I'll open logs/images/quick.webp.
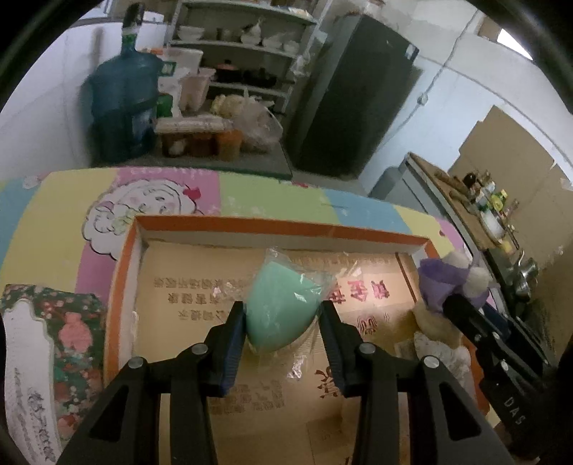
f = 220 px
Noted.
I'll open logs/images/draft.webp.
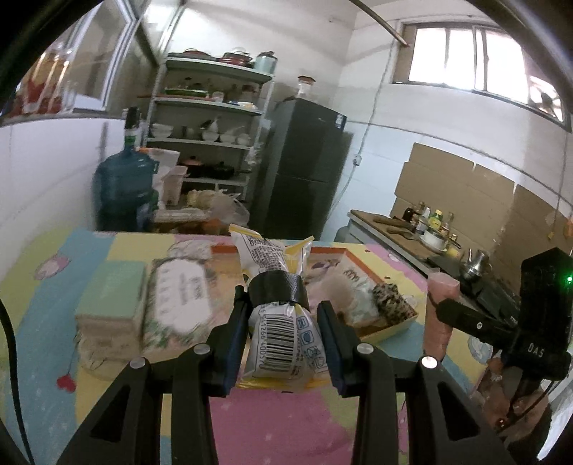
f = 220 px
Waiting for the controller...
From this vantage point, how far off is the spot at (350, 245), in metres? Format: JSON {"value_m": 0.605}
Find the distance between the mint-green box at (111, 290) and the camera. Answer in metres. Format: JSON {"value_m": 0.160}
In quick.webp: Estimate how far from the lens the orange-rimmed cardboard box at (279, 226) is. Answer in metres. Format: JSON {"value_m": 0.163}
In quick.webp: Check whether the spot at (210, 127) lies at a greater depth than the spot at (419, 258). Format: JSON {"value": true}
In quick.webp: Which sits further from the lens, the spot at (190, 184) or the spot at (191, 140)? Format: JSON {"value": "spot at (191, 140)"}
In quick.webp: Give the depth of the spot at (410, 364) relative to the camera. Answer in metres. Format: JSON {"value_m": 0.068}
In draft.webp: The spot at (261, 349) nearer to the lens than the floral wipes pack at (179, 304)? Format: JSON {"value": true}
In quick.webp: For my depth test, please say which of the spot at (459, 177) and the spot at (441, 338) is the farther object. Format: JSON {"value": "spot at (459, 177)"}
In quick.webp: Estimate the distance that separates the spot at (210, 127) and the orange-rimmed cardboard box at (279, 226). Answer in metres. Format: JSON {"value_m": 0.670}
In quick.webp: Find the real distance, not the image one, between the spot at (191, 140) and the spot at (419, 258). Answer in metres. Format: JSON {"value_m": 0.751}
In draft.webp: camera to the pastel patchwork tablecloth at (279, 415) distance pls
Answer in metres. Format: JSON {"value_m": 0.165}
